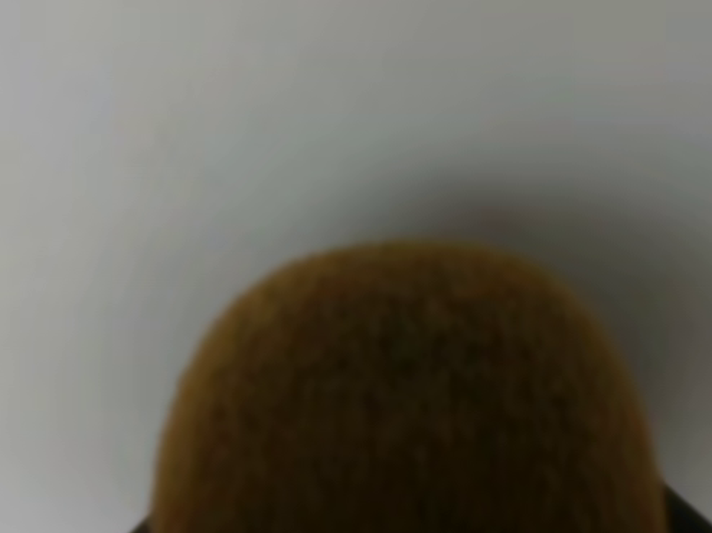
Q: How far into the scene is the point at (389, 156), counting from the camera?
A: About 0.12 meters.
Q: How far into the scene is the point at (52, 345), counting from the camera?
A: About 0.13 meters.
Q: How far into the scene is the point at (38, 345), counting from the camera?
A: About 0.13 meters.
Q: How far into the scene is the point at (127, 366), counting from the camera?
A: About 0.13 meters.
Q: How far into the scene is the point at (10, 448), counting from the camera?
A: About 0.13 meters.
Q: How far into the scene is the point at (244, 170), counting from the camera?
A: About 0.12 meters.
